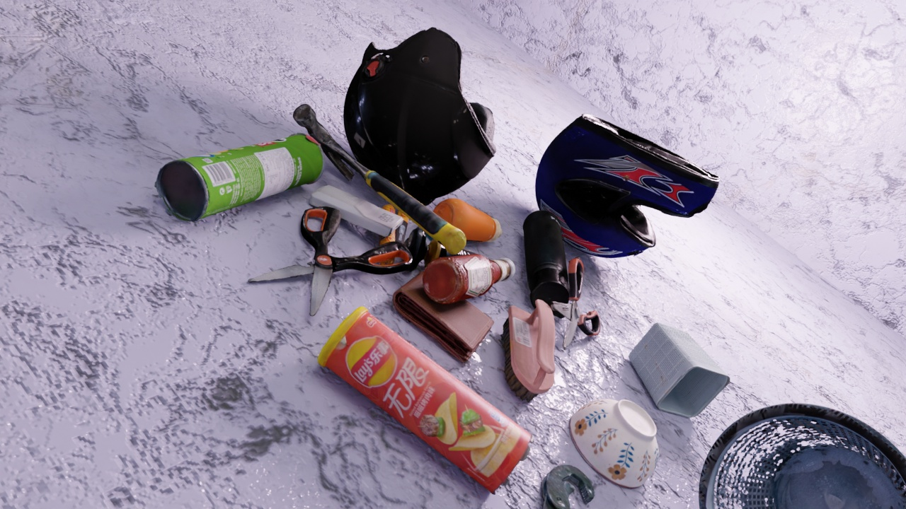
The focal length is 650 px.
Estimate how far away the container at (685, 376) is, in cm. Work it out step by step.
Opposite edges: (641, 338), (708, 404)
Physical span parallel to the image plane ≈ 14.2 cm
Span in pixels = √((708 - 641)² + (404 - 338)²) = 94 px
Depth = focal length × physical span / span in pixels = 650 × 14.2 / 94 = 98.2 cm
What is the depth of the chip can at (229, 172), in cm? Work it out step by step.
Opposite edges: (161, 197), (320, 147)
Physical span parallel to the image plane ≈ 20.3 cm
Span in pixels = √((320 - 161)² + (197 - 147)²) = 167 px
Depth = focal length × physical span / span in pixels = 650 × 20.3 / 167 = 79.0 cm
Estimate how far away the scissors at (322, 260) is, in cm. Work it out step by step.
Opposite edges: (249, 282), (424, 237)
Physical span parallel to the image plane ≈ 21.7 cm
Span in pixels = √((424 - 249)² + (282 - 237)²) = 181 px
Depth = focal length × physical span / span in pixels = 650 × 21.7 / 181 = 77.9 cm
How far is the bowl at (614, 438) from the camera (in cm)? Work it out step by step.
Opposite edges: (626, 399), (626, 487)
Physical span parallel to the image plane ≈ 10.7 cm
Span in pixels = 487 - 399 = 88 px
Depth = focal length × physical span / span in pixels = 650 × 10.7 / 88 = 79.0 cm
